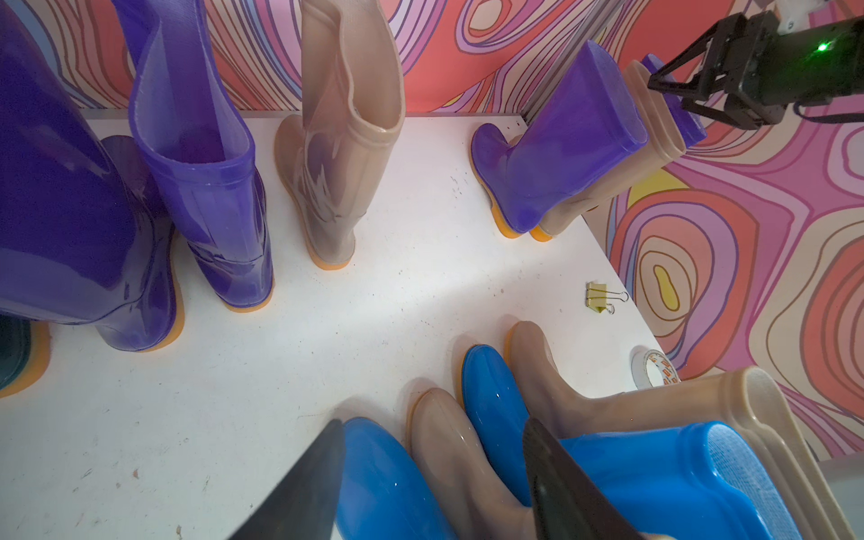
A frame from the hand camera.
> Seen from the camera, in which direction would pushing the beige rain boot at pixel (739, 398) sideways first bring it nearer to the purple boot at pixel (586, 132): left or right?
left
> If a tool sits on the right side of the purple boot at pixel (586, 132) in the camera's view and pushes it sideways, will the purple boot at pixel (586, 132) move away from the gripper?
no
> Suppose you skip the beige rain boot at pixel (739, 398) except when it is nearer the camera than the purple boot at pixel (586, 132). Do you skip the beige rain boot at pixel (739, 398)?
no
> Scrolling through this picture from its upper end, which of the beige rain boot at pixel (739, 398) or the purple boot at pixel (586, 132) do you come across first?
the purple boot
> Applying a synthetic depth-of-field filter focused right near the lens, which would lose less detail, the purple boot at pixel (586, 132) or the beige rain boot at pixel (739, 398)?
the beige rain boot
